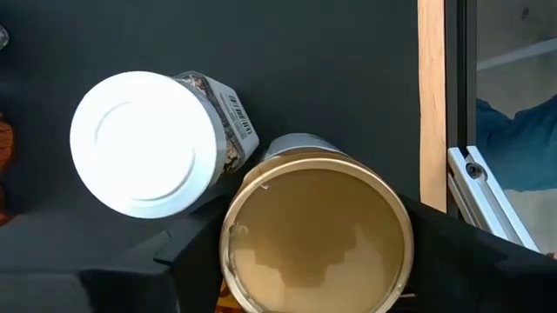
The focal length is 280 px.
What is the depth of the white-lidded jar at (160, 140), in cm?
7.8
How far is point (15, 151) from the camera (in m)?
0.187
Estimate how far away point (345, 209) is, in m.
0.081
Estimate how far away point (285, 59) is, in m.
0.179
